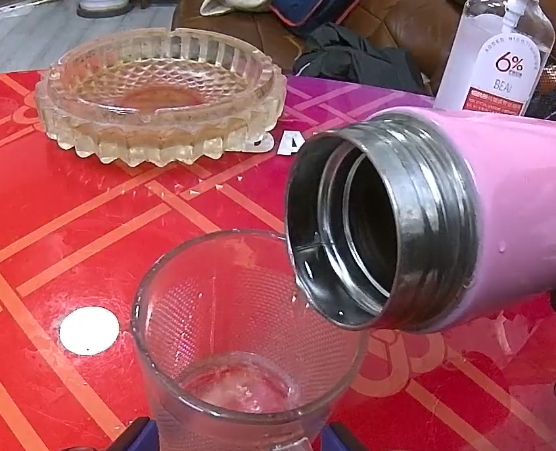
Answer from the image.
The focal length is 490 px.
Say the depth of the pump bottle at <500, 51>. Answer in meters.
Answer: About 0.336 m
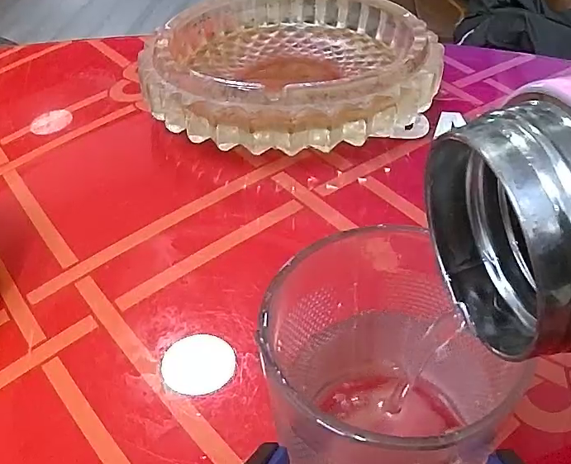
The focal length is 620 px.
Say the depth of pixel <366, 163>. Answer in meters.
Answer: About 0.352 m
